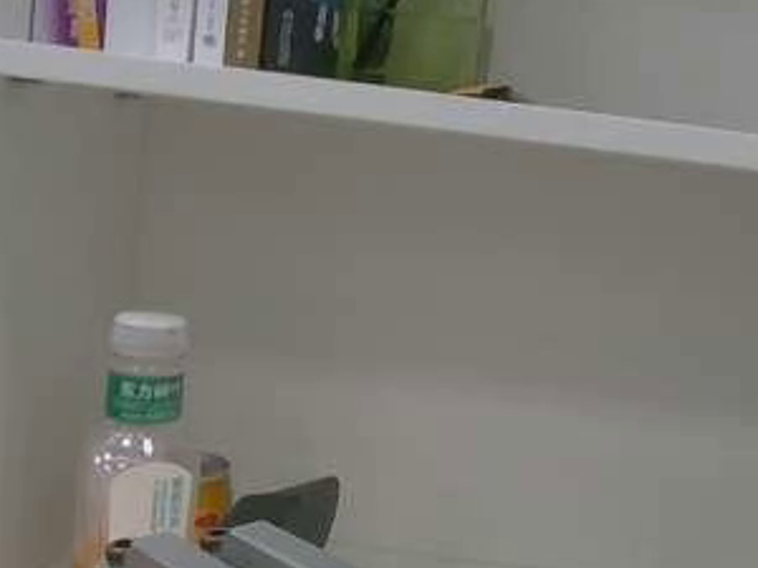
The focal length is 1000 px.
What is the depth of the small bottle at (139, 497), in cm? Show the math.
Physical size ≈ 6.3 cm
Opposite edges: (78, 492), (194, 502)
Size in pixels = √((194 - 78)² + (502 - 492)²) = 116 px
Depth = focal length × physical size / size in pixels = 1000 × 6.3 / 116 = 54.3 cm
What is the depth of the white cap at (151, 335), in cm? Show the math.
Physical size ≈ 4.0 cm
Opposite edges: (109, 335), (185, 335)
Size in pixels = 185 - 109 = 76 px
Depth = focal length × physical size / size in pixels = 1000 × 4.0 / 76 = 52.6 cm
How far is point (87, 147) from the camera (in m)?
0.661
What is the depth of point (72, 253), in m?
0.660
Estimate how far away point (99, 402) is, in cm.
73.1
